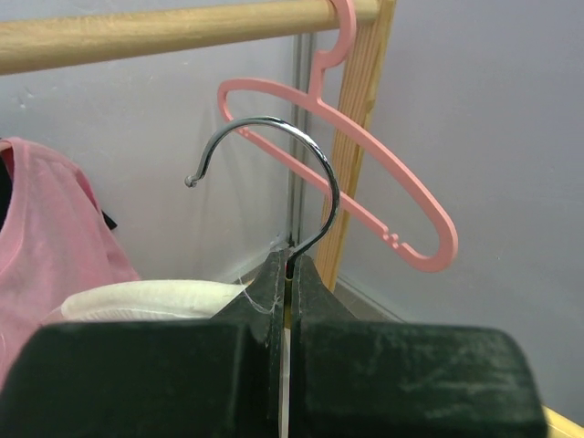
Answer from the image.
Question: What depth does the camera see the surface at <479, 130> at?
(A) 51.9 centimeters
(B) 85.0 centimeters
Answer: A

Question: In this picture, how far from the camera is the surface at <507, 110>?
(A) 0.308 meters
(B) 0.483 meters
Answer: B

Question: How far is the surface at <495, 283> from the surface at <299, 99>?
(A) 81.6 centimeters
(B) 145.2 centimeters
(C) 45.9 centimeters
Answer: C

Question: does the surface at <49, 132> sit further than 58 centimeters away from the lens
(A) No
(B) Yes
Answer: A

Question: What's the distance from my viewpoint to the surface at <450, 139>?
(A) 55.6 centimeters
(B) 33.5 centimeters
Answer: A

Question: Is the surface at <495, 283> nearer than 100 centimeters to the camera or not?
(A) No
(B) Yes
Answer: B

